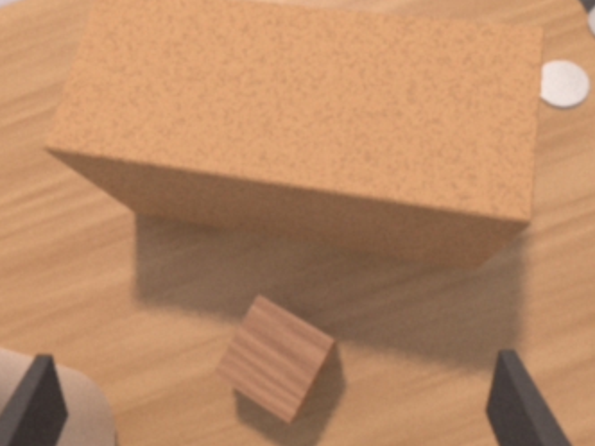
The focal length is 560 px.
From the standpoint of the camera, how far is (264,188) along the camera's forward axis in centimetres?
16.8

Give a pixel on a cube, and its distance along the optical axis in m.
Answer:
[275,359], 0.195 m

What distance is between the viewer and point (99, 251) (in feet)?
0.797

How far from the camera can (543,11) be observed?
0.818 feet

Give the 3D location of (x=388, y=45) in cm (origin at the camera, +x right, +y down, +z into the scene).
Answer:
(2.7, -5.4, 16.7)

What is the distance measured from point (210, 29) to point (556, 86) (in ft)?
0.498

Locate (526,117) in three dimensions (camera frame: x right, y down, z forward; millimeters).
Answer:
(64, -30, 158)

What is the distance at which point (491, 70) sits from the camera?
0.162 meters

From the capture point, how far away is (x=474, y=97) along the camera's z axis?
16.1 centimetres

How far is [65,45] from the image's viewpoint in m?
0.271

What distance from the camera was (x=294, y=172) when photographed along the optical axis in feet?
0.526

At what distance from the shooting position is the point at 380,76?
6.50 inches

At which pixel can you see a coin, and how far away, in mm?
(563, 85), 238 mm
